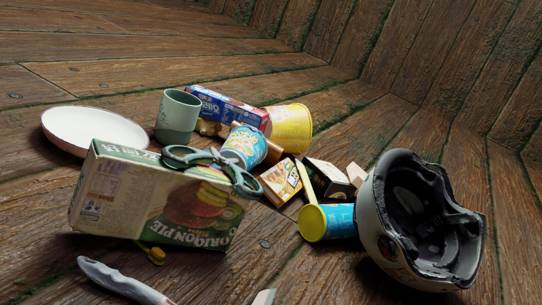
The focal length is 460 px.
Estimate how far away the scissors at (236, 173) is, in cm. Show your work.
Opposite edges: (162, 148), (263, 190)
True span parallel to the image plane ≈ 16.1 cm
Span in pixels = √((263 - 162)² + (190 - 148)²) = 109 px
Depth = focal length · true span / span in pixels = 460 · 16.1 / 109 = 67.9 cm
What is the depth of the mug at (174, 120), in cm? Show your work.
Opposite edges: (183, 91), (167, 145)
True span parallel to the image plane ≈ 12.3 cm
Span in pixels = √((183 - 167)² + (145 - 91)²) = 56 px
Depth = focal length · true span / span in pixels = 460 · 12.3 / 56 = 101.0 cm
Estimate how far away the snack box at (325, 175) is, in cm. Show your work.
Opposite edges: (302, 158), (349, 199)
True span parallel to the image plane ≈ 14.8 cm
Span in pixels = √((349 - 302)² + (199 - 158)²) = 62 px
Depth = focal length · true span / span in pixels = 460 · 14.8 / 62 = 109.8 cm
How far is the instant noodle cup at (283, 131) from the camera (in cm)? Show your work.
Opposite edges: (263, 132), (312, 132)
True span parallel to the image plane ≈ 12.4 cm
Span in pixels = 312 - 263 = 49 px
Depth = focal length · true span / span in pixels = 460 · 12.4 / 49 = 116.4 cm
